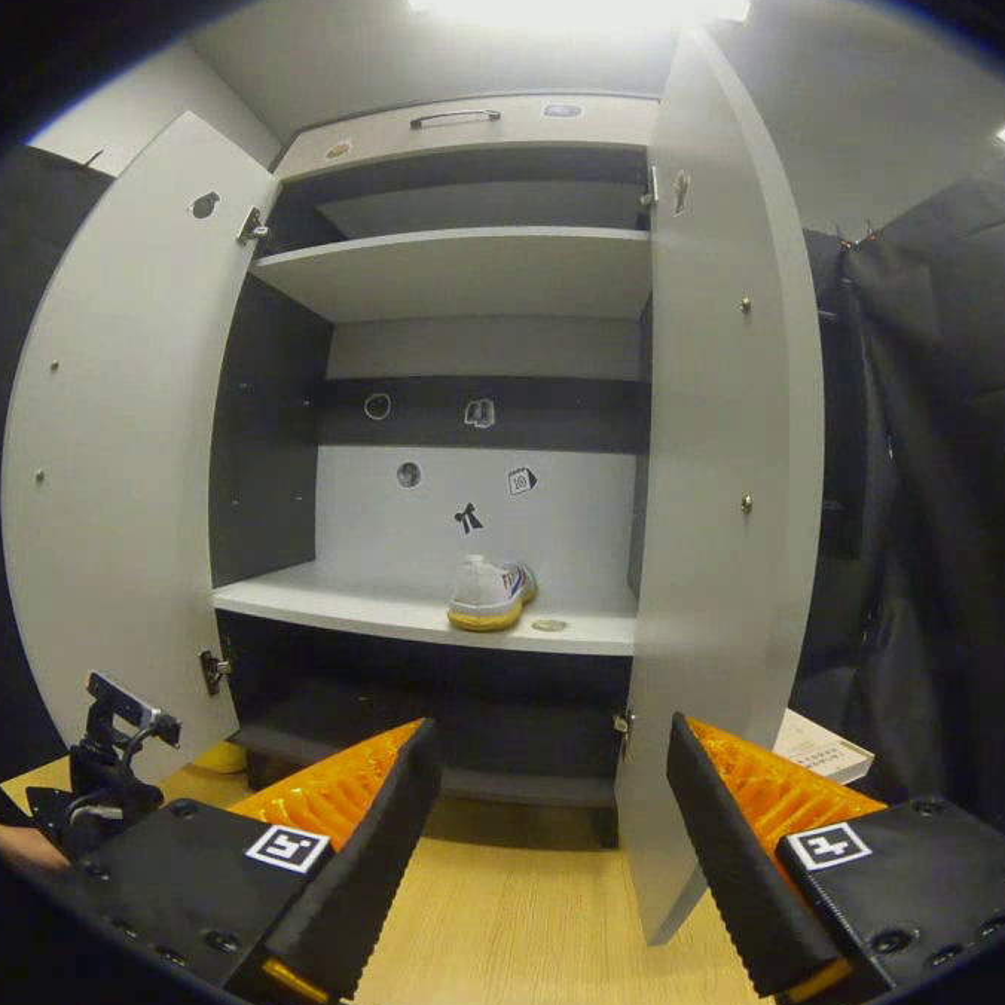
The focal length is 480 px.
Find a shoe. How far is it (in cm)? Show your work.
Position in the image: (489, 593)
Edges: (454, 590), (529, 604)
Apparent span = √((529 − 454)² + (604 − 590)²) = 76 px
Real span ≈ 7.4 cm
Depth = focal length × real span / apparent span = 480 × 7.4 / 76 = 46.7 cm
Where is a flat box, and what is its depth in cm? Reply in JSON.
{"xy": [824, 753], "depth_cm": 55.1}
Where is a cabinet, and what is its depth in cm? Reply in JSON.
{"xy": [476, 424], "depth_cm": 67.4}
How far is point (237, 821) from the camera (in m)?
0.06
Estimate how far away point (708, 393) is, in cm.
24.8
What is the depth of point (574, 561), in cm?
69.1
